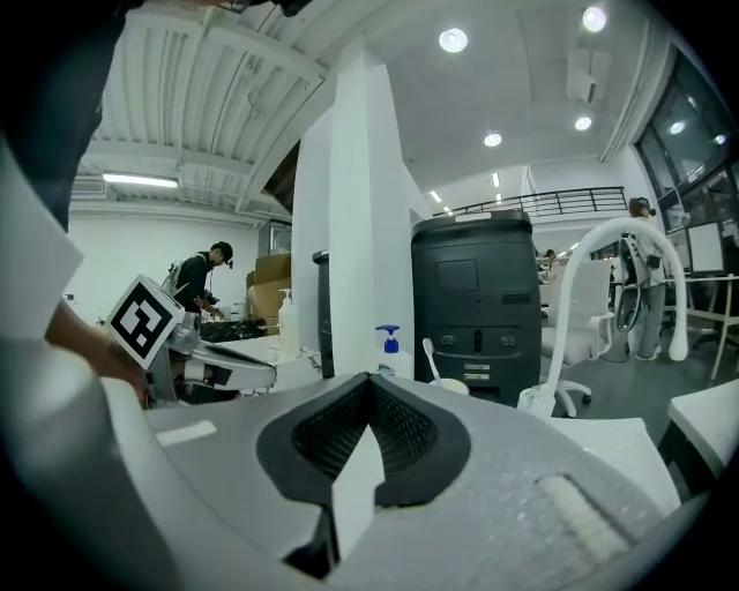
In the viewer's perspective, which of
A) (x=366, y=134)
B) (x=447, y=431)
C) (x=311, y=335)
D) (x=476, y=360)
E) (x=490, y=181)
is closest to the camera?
(x=447, y=431)

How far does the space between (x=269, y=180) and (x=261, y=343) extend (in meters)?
2.452

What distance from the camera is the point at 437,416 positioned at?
0.060 m

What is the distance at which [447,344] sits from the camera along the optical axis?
62.7cm

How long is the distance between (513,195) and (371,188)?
578.4 cm

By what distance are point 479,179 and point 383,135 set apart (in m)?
5.547

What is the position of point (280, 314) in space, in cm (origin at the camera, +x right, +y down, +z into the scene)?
(-38.2, 9.6, 69.3)

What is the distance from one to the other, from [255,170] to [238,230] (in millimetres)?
1766

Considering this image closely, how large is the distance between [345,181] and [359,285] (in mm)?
369

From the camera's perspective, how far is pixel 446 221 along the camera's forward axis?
0.572m

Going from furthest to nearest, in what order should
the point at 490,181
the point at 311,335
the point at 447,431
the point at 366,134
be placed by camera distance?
the point at 490,181 → the point at 311,335 → the point at 366,134 → the point at 447,431

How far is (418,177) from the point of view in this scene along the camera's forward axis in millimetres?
4757

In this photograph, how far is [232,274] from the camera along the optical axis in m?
2.929

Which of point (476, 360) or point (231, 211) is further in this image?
point (231, 211)

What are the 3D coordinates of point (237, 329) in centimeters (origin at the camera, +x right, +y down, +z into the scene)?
(-96.2, 27.4, 108.0)

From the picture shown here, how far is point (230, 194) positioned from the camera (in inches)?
88.22

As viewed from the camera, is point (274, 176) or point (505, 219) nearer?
point (505, 219)

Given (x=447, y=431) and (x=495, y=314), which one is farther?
(x=495, y=314)

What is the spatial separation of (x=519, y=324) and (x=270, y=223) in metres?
2.427

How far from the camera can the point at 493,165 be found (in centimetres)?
365.8

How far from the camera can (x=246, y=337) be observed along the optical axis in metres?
1.110

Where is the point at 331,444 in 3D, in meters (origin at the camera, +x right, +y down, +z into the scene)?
(-0.019, 0.076, 0.069)

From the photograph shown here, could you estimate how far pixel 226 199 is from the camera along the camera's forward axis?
7.796 feet
